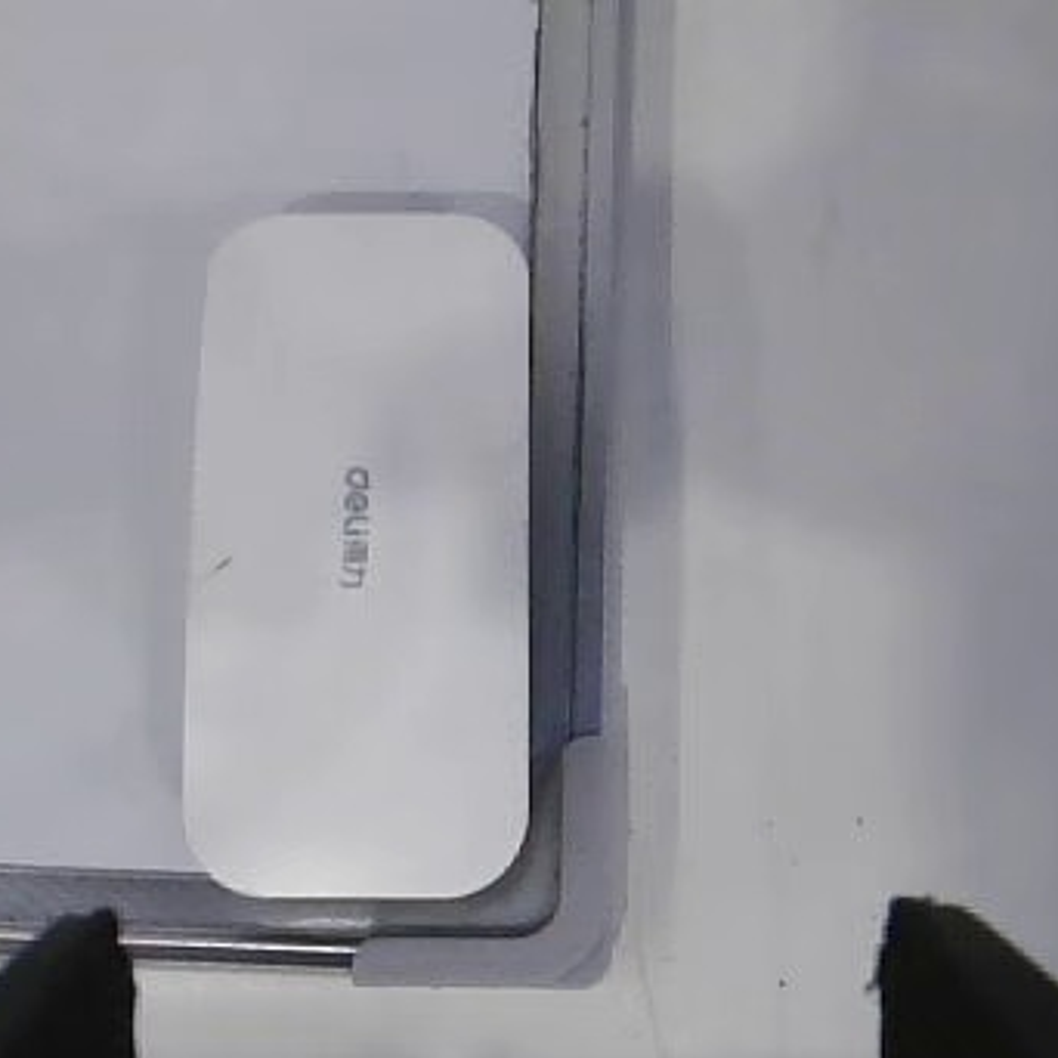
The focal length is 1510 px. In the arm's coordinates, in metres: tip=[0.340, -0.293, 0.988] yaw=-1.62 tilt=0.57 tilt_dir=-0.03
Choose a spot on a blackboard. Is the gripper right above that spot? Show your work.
Blackboard: pixel (580, 465)
Where the gripper would land: (495, 950)
Error right in the picture ≈ 0.018 m
Error up in the picture ≈ 0.095 m
Picture right, in the arm's axes = (cos(yaw), sin(yaw)) = (cos(-1.62), sin(-1.62)) = (-0.049, -0.999)
Picture up, in the arm's axes = (-sin(yaw), cos(yaw)) = (0.999, -0.049)
Move = error right * picture right + error up * picture up = 0.018 * (-0.049, -0.999) + 0.095 * (0.999, -0.049) = (0.094, -0.023) m
New position = tip + move = (0.340, -0.293) + (0.094, -0.023) = (0.434, -0.316) m
Length of the move = sqrt(0.094^2 + (-0.023)^2) = 0.097 m
Lined up (within 0.02 m)? 0.097 >= 0.02, so no
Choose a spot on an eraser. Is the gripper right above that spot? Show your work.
Eraser: pixel (357, 558)
Where the gripper would land: (495, 950)
Error right in the picture ≈ -0.023 m
Error up in the picture ≈ 0.070 m
Picture right, in the arm's axes = (cos(yaw), sin(yaw)) = (cos(-1.62), sin(-1.62)) = (-0.049, -0.999)
Picture up, in the arm's axes = (-sin(yaw), cos(yaw)) = (0.999, -0.049)
Move = error right * picture right + error up * picture up = -0.023 * (-0.049, -0.999) + 0.070 * (0.999, -0.049) = (0.071, 0.020) m
New position = tip + move = (0.340, -0.293) + (0.071, 0.020) = (0.411, -0.273) m
Length of the move = sqrt(0.071^2 + 0.020^2) = 0.074 m
Lined up (within 0.02 m)? 0.074 >= 0.02, so no
